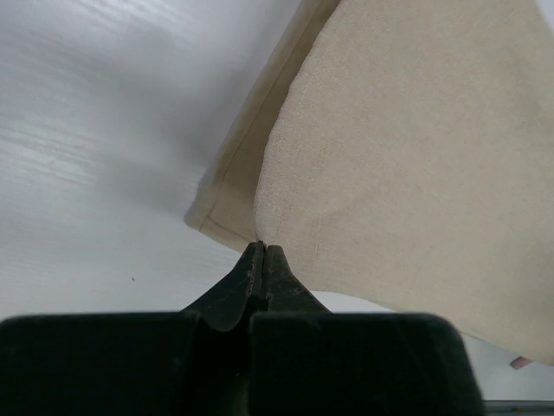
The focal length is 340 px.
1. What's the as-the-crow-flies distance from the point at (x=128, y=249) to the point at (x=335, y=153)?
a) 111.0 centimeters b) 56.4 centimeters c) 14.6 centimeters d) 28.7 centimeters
c)
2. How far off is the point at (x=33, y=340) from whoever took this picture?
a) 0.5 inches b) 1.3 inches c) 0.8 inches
b)
